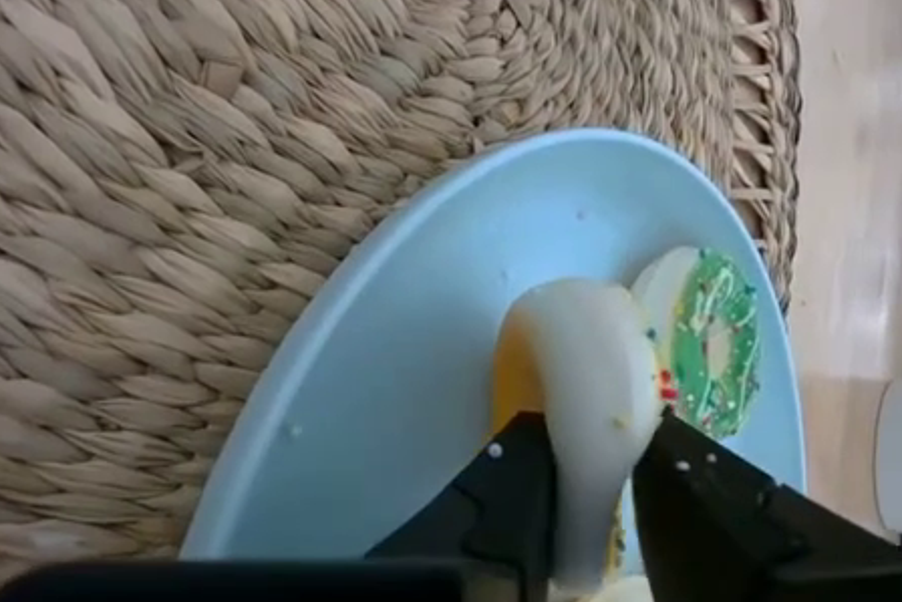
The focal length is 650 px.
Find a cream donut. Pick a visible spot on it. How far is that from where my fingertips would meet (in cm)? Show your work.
Where the fingertips would meet: at (595, 429), depth ≈ 10.9 cm
Cream donut: at (576, 369), depth ≈ 8.9 cm
Ahead = object depth − fingertip depth = 8.9 − 10.9 = -2.0 cm
Right of the fingertips ≈ -0.4 cm
Down from the fingertips ≈ -1.2 cm
Distance = √(ahead² + right² + down²) = √((-2.0)² + (-0.4)² + (-1.2)²) = 2.4 cm
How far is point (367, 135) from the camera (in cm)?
10.0
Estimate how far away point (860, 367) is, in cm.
35.2
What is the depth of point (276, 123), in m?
0.09
